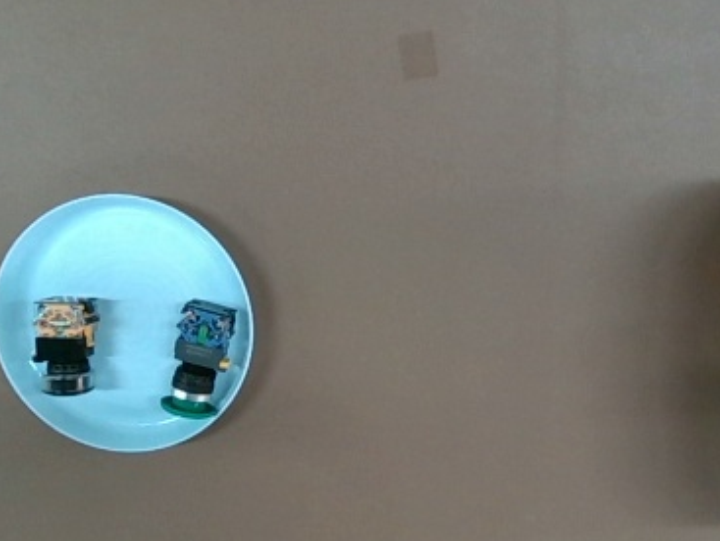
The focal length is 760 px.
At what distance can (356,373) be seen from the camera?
1.797ft

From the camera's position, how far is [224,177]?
1.748 ft

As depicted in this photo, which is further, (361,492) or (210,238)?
(361,492)

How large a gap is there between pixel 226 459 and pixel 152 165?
0.220 m

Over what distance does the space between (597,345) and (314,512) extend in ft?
0.792

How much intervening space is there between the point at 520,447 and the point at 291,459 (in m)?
0.169

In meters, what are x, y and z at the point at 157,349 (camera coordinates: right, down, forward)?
(-0.146, 0.058, 0.550)

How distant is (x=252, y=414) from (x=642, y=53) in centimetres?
37.0

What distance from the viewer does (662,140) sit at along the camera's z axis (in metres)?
0.516

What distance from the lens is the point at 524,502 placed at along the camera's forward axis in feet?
1.823

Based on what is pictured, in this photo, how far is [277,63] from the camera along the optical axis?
521 millimetres

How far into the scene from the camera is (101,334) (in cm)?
55.1

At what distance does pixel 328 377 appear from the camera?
1.801ft

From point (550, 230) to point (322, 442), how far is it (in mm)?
224

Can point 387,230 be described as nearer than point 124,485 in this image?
Yes

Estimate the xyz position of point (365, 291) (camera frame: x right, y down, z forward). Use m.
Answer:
(0.004, 0.015, 0.539)

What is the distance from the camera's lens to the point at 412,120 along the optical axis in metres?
0.522

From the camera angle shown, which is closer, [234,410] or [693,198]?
[693,198]

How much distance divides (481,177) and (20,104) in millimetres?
322

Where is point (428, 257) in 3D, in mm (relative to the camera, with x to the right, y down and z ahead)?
(48, -9, 534)

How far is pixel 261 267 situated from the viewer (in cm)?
54.0
